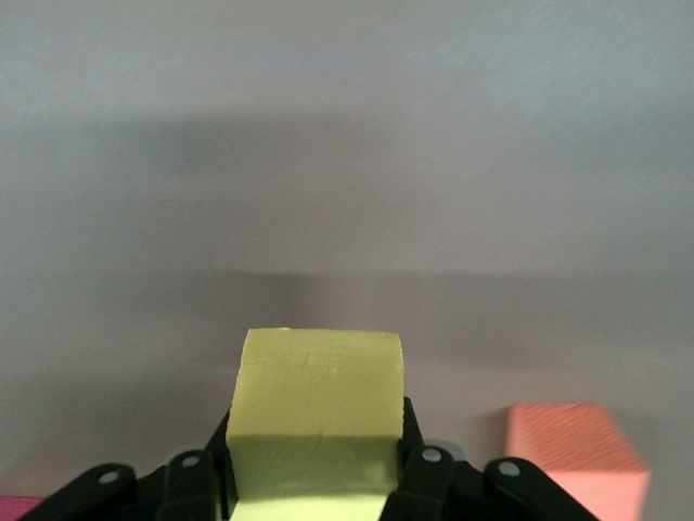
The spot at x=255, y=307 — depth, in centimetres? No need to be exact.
~28 cm
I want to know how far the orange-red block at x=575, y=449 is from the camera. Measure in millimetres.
~260 mm
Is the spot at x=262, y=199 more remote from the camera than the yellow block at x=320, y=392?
yes
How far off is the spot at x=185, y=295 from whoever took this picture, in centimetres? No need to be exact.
~28 cm
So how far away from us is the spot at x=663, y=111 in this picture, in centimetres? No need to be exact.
~23 cm
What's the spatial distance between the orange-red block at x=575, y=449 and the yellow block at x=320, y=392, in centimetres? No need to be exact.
~21 cm
